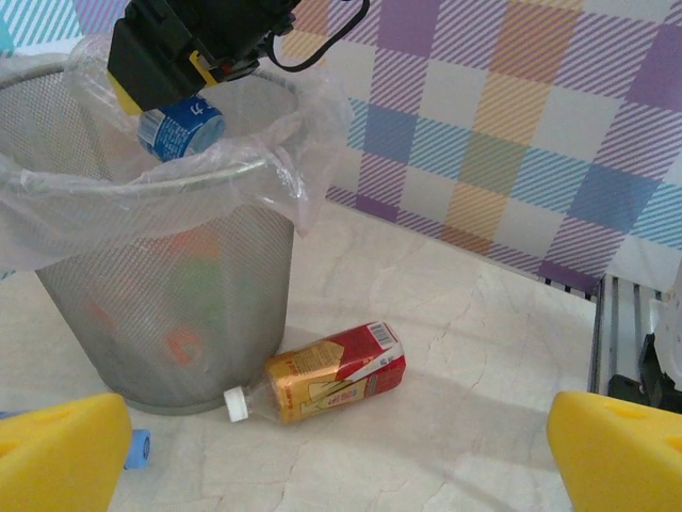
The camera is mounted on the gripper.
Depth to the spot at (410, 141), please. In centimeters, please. About 70.3 cm.
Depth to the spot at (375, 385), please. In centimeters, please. About 43.0 cm.
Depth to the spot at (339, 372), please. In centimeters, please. About 40.4 cm.
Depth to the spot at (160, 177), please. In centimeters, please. About 23.4 cm.
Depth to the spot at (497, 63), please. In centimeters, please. About 58.0 cm.
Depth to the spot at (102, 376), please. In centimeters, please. About 41.6 cm.
